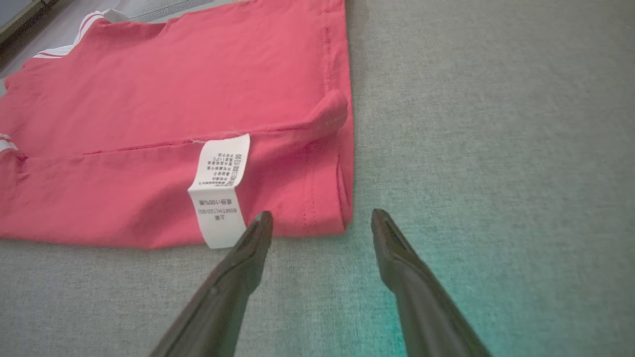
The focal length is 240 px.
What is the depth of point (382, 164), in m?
0.134
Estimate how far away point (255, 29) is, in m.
0.205
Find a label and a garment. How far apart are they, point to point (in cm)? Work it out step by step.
Label: at (223, 152), depth ≈ 12.4 cm
Garment: at (117, 102), depth ≈ 19.7 cm
Gap across the image ≈ 13.1 cm
Depth gap = 19.7 − 12.4 = 7.3 cm
Distance = √(gap across the image² + depth gap²) = √(13.1² + 7.3²) = 15.0 cm
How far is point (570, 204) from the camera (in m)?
0.110
